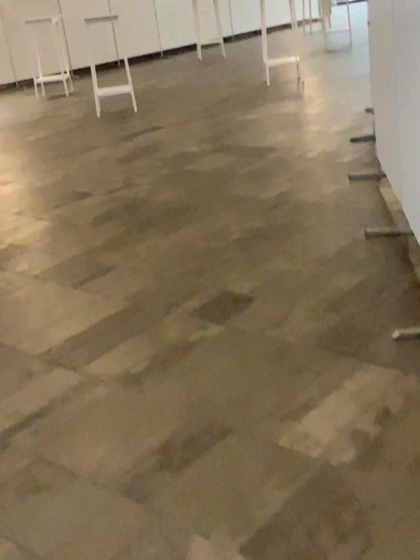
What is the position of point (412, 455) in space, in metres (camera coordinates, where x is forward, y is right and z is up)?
(2.41, 0.62, -0.53)

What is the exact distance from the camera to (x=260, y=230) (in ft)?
14.6

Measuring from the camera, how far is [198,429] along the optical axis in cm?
267

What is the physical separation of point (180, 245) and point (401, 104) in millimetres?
1444

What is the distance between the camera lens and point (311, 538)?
2144 millimetres

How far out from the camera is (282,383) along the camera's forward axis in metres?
2.90

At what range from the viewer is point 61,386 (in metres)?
3.11

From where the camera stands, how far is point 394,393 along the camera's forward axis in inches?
108

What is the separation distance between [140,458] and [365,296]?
1438mm

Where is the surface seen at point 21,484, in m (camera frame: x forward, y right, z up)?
(2.51, -0.60, -0.64)

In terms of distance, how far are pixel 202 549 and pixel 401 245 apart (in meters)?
2.36

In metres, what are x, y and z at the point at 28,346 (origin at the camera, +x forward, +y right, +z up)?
(3.51, -0.81, -0.30)

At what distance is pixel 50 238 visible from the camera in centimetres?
464

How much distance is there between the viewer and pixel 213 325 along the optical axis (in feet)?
11.3

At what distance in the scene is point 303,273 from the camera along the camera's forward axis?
12.7 ft
